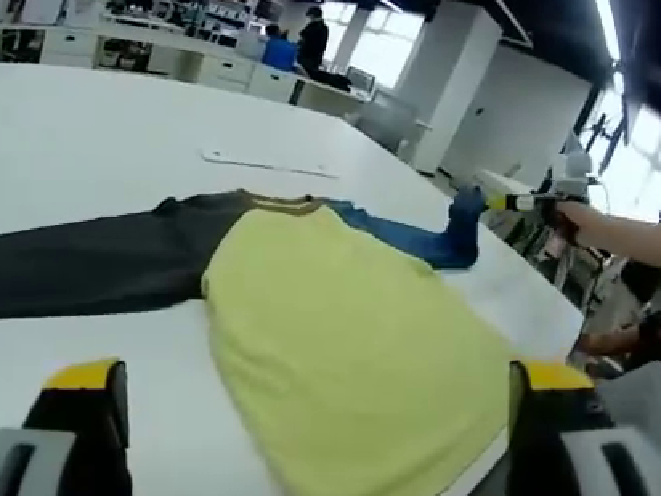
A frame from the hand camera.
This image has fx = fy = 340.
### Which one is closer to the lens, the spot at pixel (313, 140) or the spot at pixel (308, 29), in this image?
Between the spot at pixel (313, 140) and the spot at pixel (308, 29), the one more in the foreground is the spot at pixel (313, 140).

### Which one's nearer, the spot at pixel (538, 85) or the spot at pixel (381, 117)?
Depth-wise, of the spot at pixel (538, 85) and the spot at pixel (381, 117), the nearer is the spot at pixel (381, 117).

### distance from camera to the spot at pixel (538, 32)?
The picture puts the spot at pixel (538, 32) at a depth of 3.25 metres.

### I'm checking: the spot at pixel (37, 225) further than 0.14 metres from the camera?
Yes

